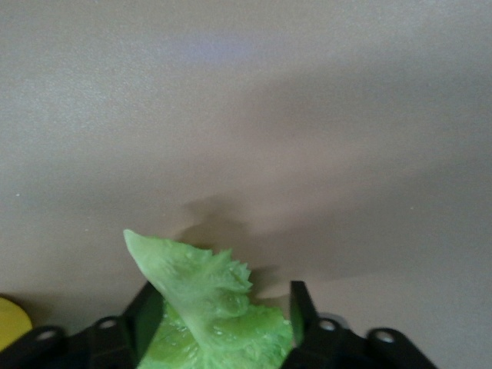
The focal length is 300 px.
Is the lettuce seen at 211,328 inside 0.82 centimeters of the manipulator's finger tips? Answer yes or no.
no
